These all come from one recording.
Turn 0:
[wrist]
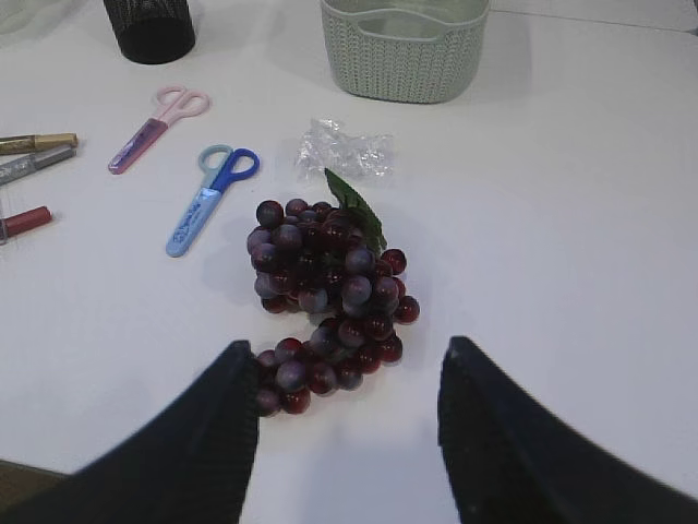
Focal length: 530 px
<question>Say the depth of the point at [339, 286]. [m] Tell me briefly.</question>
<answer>The point at [339, 286] sits about 0.335 m away.</answer>
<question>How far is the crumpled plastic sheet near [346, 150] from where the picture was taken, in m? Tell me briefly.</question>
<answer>I'd say 0.489 m.</answer>
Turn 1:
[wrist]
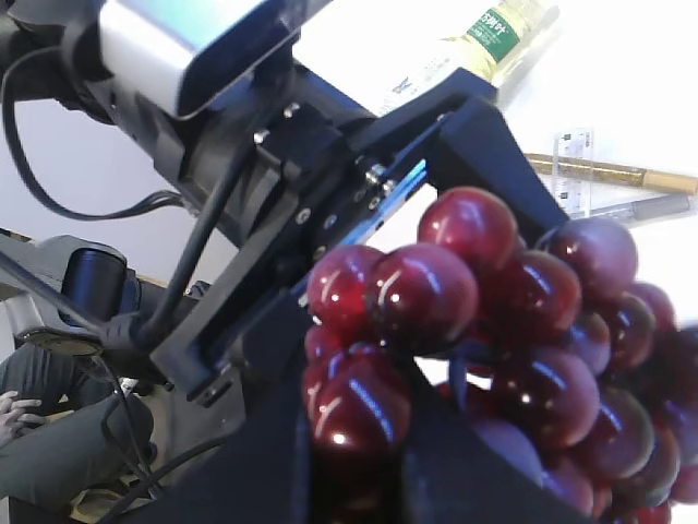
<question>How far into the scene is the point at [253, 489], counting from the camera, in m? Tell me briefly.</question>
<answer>About 0.066 m from the camera.</answer>
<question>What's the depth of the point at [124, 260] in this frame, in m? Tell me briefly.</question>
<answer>The point at [124, 260] sits about 0.552 m away.</answer>
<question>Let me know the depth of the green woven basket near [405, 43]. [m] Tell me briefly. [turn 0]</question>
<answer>Maybe 0.461 m.</answer>
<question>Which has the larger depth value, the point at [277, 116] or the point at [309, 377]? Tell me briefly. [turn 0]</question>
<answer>That's the point at [277, 116].</answer>
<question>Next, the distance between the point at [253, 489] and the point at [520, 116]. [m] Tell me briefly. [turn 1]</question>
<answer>Somewhere around 0.462 m.</answer>
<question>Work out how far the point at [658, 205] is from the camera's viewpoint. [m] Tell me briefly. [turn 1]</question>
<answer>Depth: 0.369 m.</answer>
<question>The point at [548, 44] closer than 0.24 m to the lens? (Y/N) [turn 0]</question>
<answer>N.</answer>
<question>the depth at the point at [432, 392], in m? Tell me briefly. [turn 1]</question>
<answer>About 0.093 m from the camera.</answer>
